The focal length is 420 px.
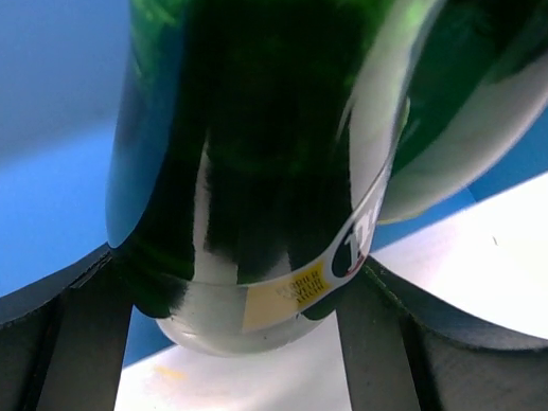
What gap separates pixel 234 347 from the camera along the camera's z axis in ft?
0.366

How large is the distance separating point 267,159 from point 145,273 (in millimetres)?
45

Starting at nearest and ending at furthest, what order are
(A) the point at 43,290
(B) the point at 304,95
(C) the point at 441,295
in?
(B) the point at 304,95 < (A) the point at 43,290 < (C) the point at 441,295

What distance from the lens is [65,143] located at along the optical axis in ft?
0.627

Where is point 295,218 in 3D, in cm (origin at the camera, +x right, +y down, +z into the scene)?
(0.4, 0.2, 7.8)

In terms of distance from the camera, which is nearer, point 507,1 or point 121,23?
point 507,1

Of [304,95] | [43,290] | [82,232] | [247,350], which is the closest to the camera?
[304,95]

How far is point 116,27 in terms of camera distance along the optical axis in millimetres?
210

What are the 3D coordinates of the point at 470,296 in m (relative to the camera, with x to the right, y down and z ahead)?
(0.096, 0.044, 0.206)

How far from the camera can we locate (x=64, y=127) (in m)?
0.193

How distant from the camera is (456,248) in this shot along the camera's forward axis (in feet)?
0.695

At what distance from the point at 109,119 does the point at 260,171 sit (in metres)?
0.154

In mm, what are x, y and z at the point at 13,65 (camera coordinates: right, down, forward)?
(-130, -70, 198)

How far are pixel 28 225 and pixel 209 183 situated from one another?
0.485 feet

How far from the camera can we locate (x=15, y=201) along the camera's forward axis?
0.181 metres

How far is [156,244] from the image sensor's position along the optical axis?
0.279 feet

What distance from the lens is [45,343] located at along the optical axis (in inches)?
3.01

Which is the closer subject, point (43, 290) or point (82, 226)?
point (43, 290)

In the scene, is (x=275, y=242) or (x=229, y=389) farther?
(x=229, y=389)

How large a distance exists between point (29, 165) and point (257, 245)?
155 mm

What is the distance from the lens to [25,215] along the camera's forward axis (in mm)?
181

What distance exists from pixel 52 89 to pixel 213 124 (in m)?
0.173
